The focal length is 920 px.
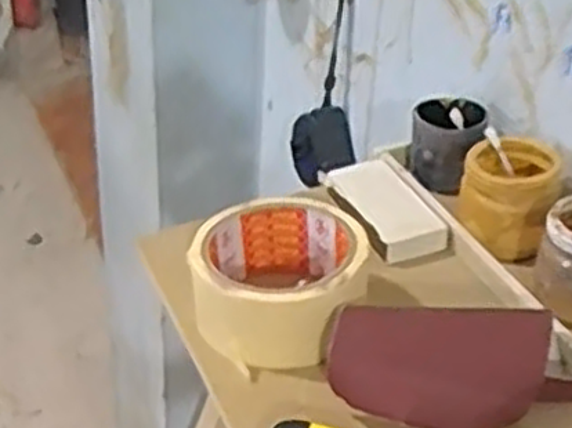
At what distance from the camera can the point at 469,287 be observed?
1.828ft

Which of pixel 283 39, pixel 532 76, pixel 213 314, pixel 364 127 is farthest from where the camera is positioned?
pixel 283 39

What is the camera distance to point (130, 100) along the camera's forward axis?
3.855ft

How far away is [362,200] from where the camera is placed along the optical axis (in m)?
0.600

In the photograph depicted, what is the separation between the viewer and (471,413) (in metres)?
0.437

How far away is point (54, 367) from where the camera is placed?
7.896 feet

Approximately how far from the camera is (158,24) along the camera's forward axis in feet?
3.233

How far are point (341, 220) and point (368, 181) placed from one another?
10.0cm

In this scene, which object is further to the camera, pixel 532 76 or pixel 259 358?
pixel 532 76

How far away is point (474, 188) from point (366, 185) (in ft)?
0.273

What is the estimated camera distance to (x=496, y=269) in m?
0.556

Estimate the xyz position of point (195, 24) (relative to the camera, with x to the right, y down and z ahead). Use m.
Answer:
(-0.097, -0.199, 0.996)

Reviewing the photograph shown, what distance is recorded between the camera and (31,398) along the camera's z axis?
2.296 metres

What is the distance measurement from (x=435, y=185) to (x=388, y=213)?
0.054 metres

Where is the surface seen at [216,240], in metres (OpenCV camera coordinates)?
(-0.039, 0.015, 0.517)

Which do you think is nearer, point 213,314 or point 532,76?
point 213,314

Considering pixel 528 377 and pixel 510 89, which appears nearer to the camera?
pixel 528 377

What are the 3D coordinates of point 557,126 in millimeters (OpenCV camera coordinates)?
(164, -52, 584)

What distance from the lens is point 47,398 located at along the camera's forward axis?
2267mm

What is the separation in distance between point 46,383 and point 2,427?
7.70 inches

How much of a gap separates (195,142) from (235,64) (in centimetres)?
10.4

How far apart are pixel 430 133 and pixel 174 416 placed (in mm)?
752

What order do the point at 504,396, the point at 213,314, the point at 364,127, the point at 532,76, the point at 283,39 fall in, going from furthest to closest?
the point at 283,39 > the point at 364,127 > the point at 532,76 > the point at 213,314 > the point at 504,396
